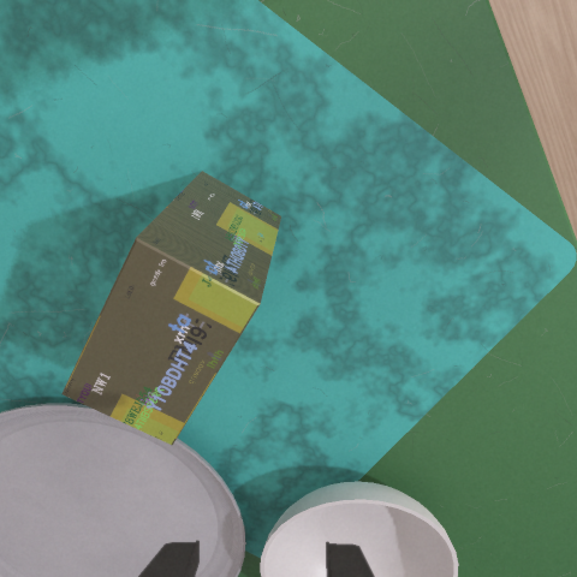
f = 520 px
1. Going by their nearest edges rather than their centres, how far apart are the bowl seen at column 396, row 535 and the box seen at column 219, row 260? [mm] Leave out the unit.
129
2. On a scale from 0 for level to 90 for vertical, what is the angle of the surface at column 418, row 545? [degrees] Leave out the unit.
44
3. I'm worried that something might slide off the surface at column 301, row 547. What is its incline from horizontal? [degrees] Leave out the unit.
39
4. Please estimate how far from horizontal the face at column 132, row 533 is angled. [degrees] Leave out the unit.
0
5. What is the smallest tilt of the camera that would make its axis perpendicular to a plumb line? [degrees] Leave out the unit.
65
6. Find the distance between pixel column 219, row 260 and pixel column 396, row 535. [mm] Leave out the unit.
302
